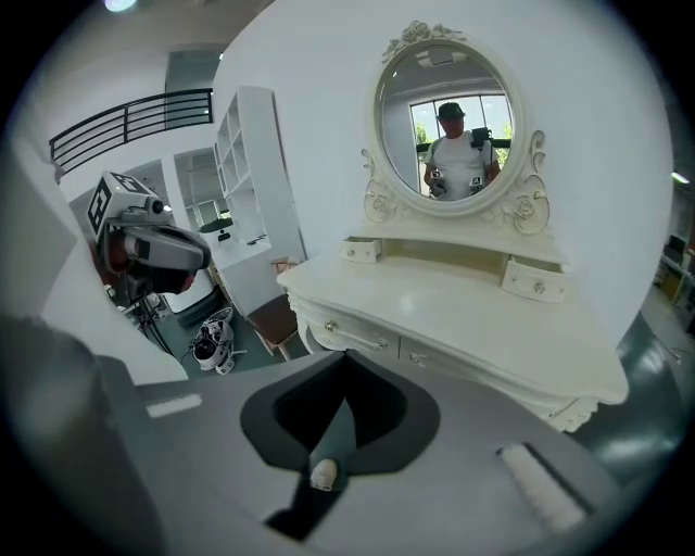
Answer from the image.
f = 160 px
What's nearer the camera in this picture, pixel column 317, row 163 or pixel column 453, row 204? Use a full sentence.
Of pixel column 317, row 163 and pixel column 453, row 204, the camera is closer to pixel column 453, row 204.
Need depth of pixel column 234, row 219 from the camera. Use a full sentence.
In camera coordinates, pixel column 234, row 219 has a depth of 151.2 cm.
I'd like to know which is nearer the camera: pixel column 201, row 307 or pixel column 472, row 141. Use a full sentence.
Of pixel column 201, row 307 and pixel column 472, row 141, the lower depth value goes to pixel column 472, row 141.
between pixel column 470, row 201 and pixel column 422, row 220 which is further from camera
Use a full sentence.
Of the two, pixel column 470, row 201 and pixel column 422, row 220, the farther is pixel column 422, row 220.
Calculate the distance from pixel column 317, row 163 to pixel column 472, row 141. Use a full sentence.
Between pixel column 317, row 163 and pixel column 472, row 141, the distance is 74.7 cm.
